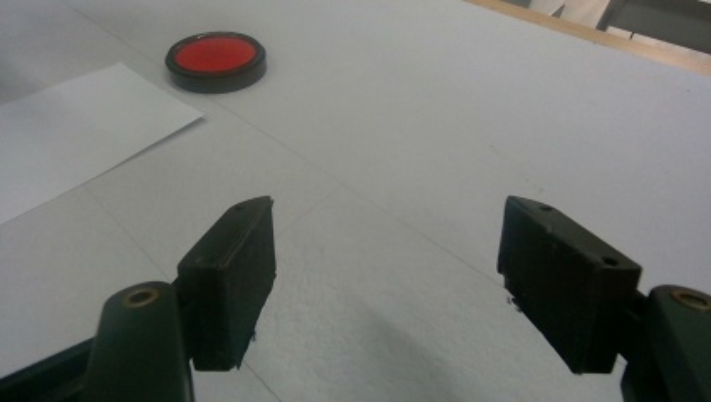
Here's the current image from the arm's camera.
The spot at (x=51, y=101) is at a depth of 23.0 cm.
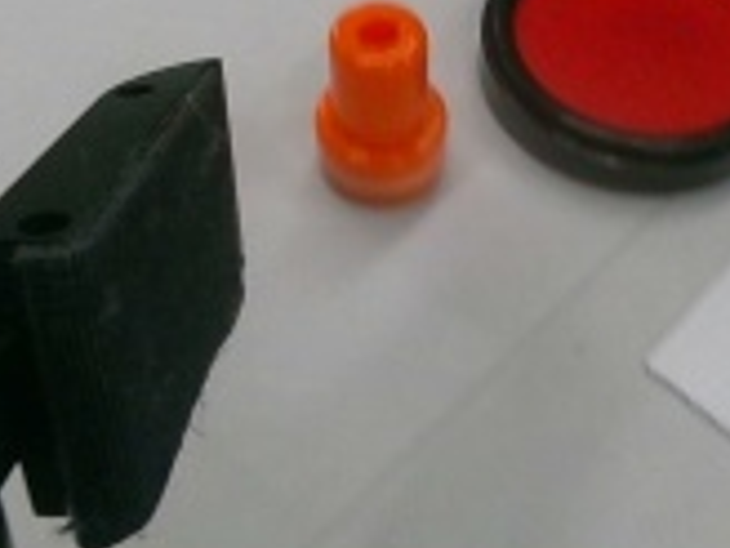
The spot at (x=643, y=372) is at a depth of 17.1 cm.
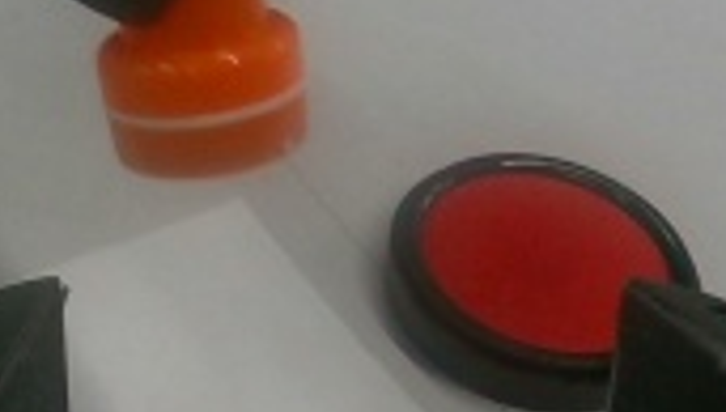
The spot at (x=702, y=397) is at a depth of 7.6 cm.
